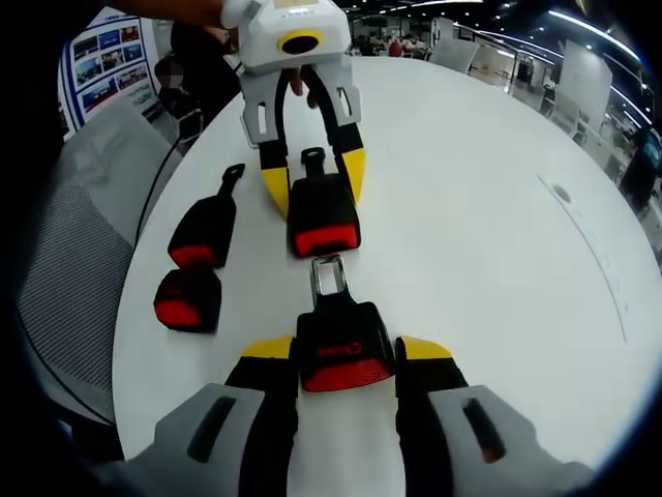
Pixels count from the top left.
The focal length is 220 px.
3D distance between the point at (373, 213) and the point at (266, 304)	120 millimeters
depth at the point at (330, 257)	164 millimeters
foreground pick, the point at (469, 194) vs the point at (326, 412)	the point at (326, 412)
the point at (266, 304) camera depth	149 millimeters
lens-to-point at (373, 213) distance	196 millimeters
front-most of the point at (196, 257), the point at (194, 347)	the point at (194, 347)
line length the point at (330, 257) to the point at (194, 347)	130 millimeters
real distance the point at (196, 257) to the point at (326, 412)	149 millimeters
